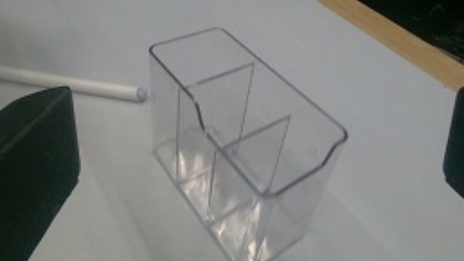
Query: How wide should I open the fingers to get around the organizer near x=249, y=143 (inches)?
Result: 5.9 inches
Query: Let me check the distance from the white pen near x=13, y=74 to the organizer near x=249, y=143. Use inches.
Result: 9.7 inches
Query: From the camera's point of view, is the organizer near x=249, y=143 or the white pen near x=13, y=74 farther away?
Result: the white pen
